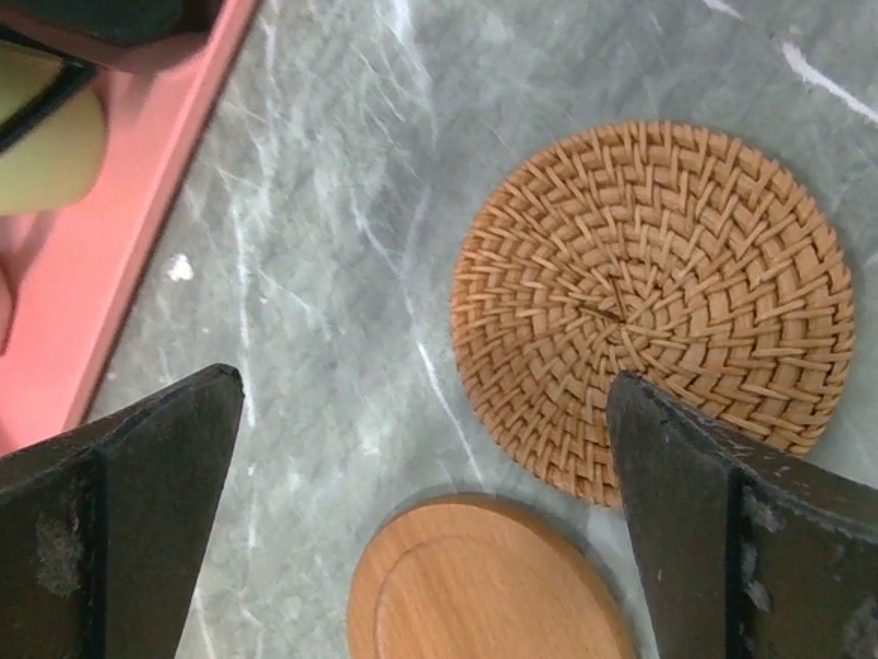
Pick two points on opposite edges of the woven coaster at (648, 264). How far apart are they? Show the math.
True size: about 9.7 cm
Edges: (457, 358), (841, 251)
Size in the image = sqrt((841 - 457)^2 + (358 - 251)^2) = 399 px
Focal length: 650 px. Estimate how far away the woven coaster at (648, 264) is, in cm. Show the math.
Distance from the camera = focal length * true size / size in the image = 650 * 9.7 / 399 = 15.8 cm
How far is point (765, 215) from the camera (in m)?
0.145
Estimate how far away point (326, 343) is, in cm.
21.6
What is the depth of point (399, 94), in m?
0.202
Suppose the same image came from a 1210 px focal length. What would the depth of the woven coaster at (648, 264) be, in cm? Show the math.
Distance from the camera = focal length * true size / size in the image = 1210 * 9.7 / 399 = 29.4 cm
